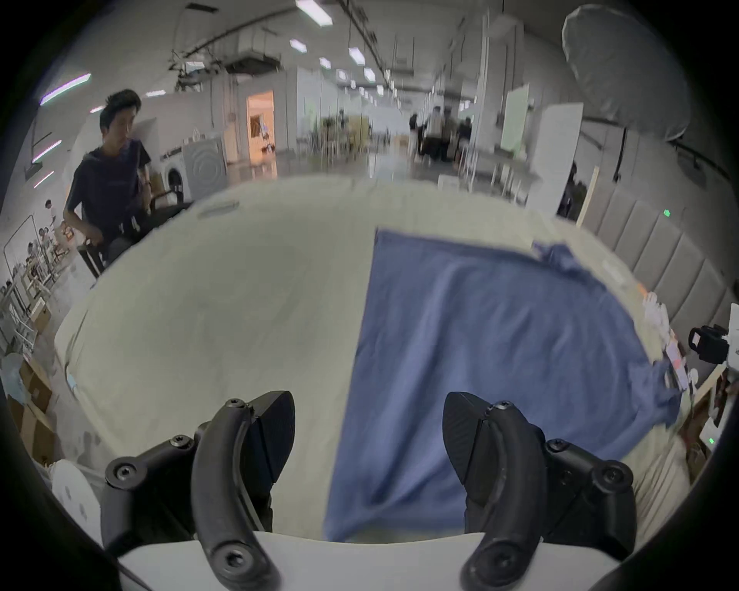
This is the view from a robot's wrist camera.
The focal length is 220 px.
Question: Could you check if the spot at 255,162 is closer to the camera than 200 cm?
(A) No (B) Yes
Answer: A

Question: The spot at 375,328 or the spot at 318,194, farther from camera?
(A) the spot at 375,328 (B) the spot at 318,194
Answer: B

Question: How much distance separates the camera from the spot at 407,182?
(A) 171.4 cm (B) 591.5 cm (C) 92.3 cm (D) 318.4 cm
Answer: C

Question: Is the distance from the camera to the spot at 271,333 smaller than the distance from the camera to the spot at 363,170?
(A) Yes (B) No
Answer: A

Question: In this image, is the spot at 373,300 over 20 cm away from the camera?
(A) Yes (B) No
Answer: A

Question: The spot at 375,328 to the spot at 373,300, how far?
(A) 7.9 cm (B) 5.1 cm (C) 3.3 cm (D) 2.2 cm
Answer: B

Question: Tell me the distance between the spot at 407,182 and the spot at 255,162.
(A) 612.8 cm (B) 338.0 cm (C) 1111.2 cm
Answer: A

